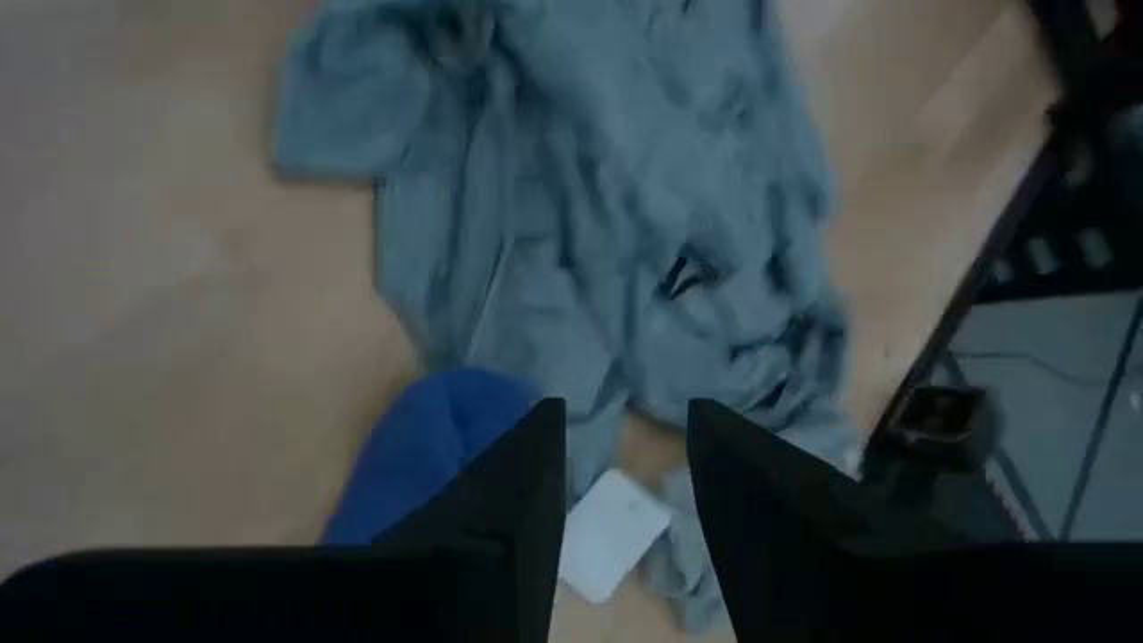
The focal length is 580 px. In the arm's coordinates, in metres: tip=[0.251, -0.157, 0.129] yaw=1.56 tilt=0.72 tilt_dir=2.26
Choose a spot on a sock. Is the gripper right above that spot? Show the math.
Sock: pixel (438, 454)
Going straight down, the gripper lands at: (429, 407)
Offset right in the image ≈ 0.005 m
Offset up in the image ≈ -0.017 m
Image right, in the arm's axes = (cos(yaw), sin(yaw)) = (cos(1.56), sin(1.56)) = (0.011, 1.000)
Image up, in the arm's axes = (-sin(yaw), cos(yaw)) = (-1.000, 0.011)
Move = offset right × image right + offset up × image up = 0.005 × (0.011, 1.000) + (-0.017) × (-1.000, 0.011) = (0.017, 0.005) m
Goal = tip + move = (0.251, -0.157) + (0.017, 0.005) = (0.268, -0.152) m
Length of the move = √(0.017² + 0.005²) = 0.018 m
Lined up (within 0.02 m)? 0.018 < 0.02, so yes
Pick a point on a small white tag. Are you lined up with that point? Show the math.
Small white tag: pixel (608, 534)
Going straight down, the gripper lands at: (429, 407)
Offset right in the image ≈ 0.084 m
Offset up in the image ≈ -0.057 m
Image right, in the arm's axes = (cos(yaw), sin(yaw)) = (cos(1.56), sin(1.56)) = (0.011, 1.000)
Image up, in the arm's axes = (-sin(yaw), cos(yaw)) = (-1.000, 0.011)
Move = offset right × image right + offset up × image up = 0.084 × (0.011, 1.000) + (-0.057) × (-1.000, 0.011) = (0.058, 0.083) m
Goal = tip + move = (0.251, -0.157) + (0.058, 0.083) = (0.309, -0.074) m
Length of the move = √(0.058² + 0.083²) = 0.101 m
Lined up (within 0.02 m)? 0.101 ≥ 0.02, so no
